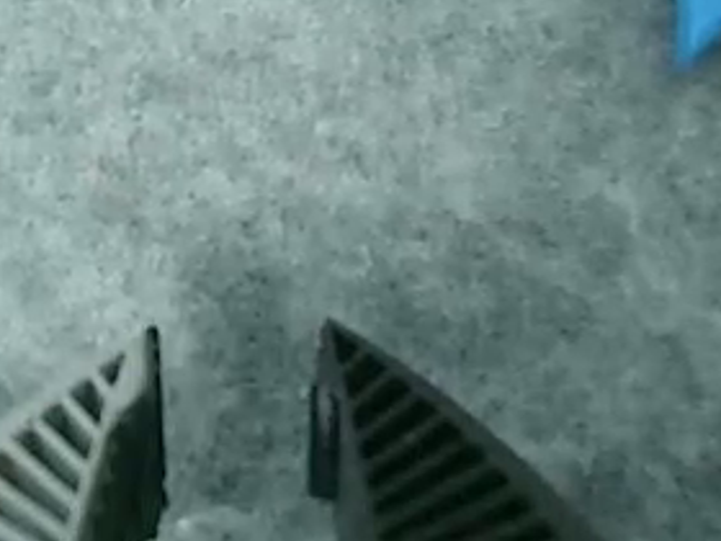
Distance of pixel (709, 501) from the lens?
14.9 centimetres
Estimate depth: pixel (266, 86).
15.9 centimetres
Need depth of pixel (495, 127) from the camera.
15.7 centimetres
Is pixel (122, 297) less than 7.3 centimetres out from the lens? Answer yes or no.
no
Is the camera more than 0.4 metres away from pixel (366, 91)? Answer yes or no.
no
